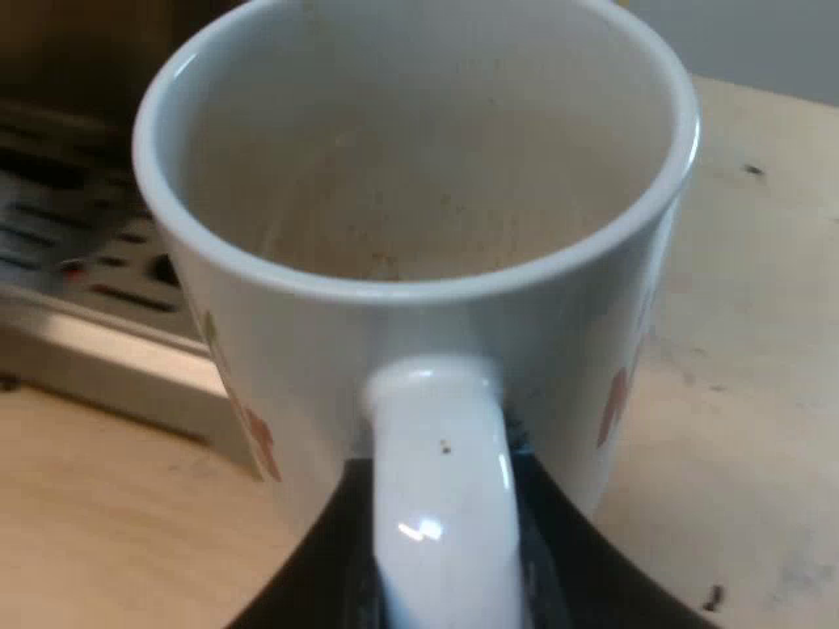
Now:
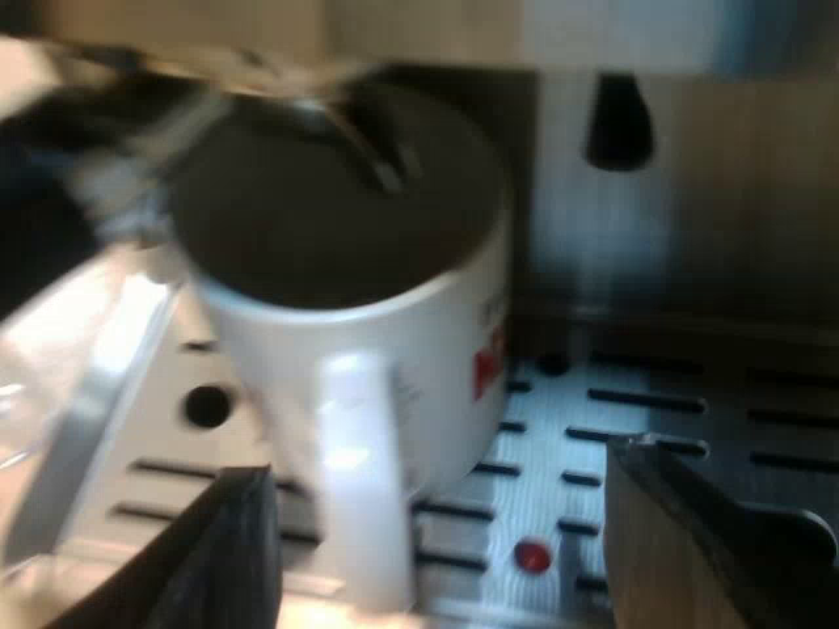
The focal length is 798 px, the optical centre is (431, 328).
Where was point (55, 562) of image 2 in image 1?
out of view
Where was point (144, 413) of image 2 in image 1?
out of view
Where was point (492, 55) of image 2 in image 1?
out of view
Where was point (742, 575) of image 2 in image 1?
on the gripper
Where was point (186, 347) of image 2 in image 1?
out of view
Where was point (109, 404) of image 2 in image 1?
out of view
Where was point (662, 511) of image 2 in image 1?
on the gripper
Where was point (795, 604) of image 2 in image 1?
on the gripper
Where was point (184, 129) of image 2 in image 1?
out of view
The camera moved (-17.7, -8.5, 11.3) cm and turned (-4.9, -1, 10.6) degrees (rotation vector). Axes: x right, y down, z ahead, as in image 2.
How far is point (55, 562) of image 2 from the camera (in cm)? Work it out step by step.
Same point in image 1: out of view, so can't triangulate
Depth by eye ≈ 23.9 cm
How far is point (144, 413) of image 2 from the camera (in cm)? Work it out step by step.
Same point in image 1: out of view, so can't triangulate
Depth by eye ≈ 26.6 cm
